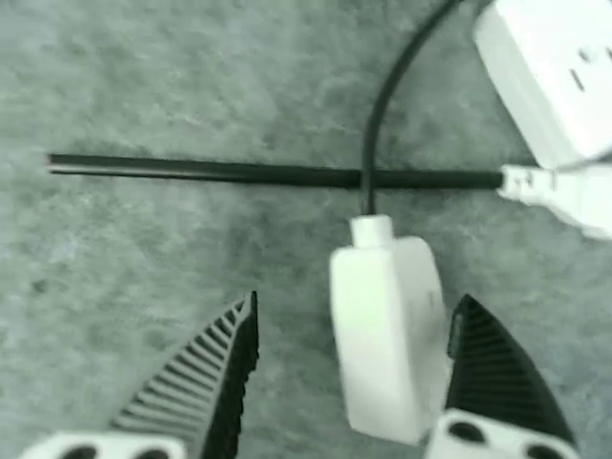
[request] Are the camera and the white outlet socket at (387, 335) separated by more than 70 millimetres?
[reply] Yes.
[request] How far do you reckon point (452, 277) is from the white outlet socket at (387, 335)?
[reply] 43 millimetres.
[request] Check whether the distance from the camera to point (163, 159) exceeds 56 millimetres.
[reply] Yes.
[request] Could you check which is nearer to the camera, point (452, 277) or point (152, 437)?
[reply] Point (152, 437).
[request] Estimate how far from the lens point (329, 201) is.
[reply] 131 millimetres.
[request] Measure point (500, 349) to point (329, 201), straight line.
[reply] 61 millimetres.
